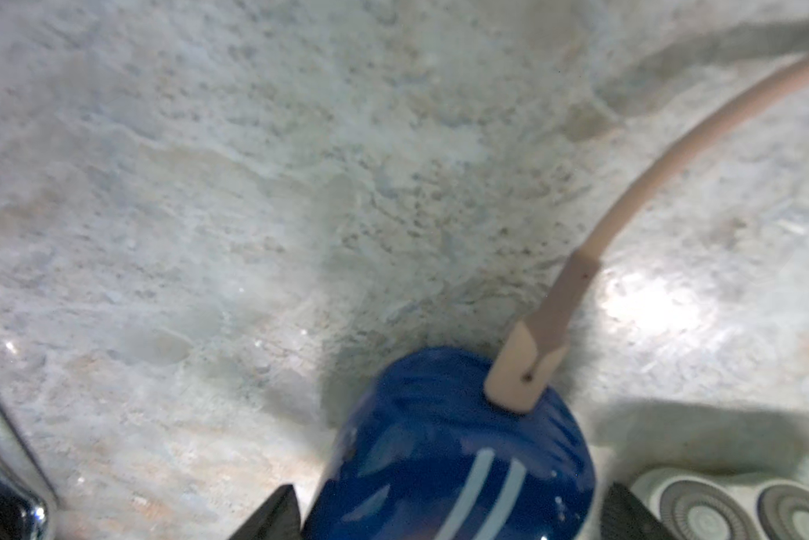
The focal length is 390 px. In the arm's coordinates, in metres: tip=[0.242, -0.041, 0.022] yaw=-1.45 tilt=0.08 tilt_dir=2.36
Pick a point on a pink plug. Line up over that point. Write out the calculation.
Pink plug: pixel (529, 366)
Going straight down, the gripper lands at: (452, 496)
Offset right in the image ≈ 0.016 m
Offset up in the image ≈ 0.033 m
Image right, in the arm's axes = (cos(yaw), sin(yaw)) = (cos(-1.45), sin(-1.45)) = (0.121, -0.993)
Image up, in the arm's axes = (-sin(yaw), cos(yaw)) = (0.993, 0.121)
Move = offset right · image right + offset up · image up = 0.016 · (0.121, -0.993) + 0.033 · (0.993, 0.121) = (0.035, -0.012) m
New position = tip + move = (0.242, -0.041) + (0.035, -0.012) = (0.277, -0.053) m
Distance to move = √(0.035² + (-0.012)²) = 0.037 m
Already lined up (within 0.02 m)? 0.037 ≥ 0.02, so no
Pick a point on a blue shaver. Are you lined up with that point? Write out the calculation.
Blue shaver: pixel (432, 450)
Going straight down, the gripper lands at: (452, 496)
Offset right in the image ≈ -0.004 m
Offset up in the image ≈ 0.027 m
Image right, in the arm's axes = (cos(yaw), sin(yaw)) = (cos(-1.45), sin(-1.45)) = (0.121, -0.993)
Image up, in the arm's axes = (-sin(yaw), cos(yaw)) = (0.993, 0.121)
Move = offset right · image right + offset up · image up = -0.004 · (0.121, -0.993) + 0.027 · (0.993, 0.121) = (0.026, 0.007) m
New position = tip + move = (0.242, -0.041) + (0.026, 0.007) = (0.268, -0.034) m
Distance to move = √(0.026² + 0.007²) = 0.027 m
Lined up (within 0.02 m)? 0.027 ≥ 0.02, so no
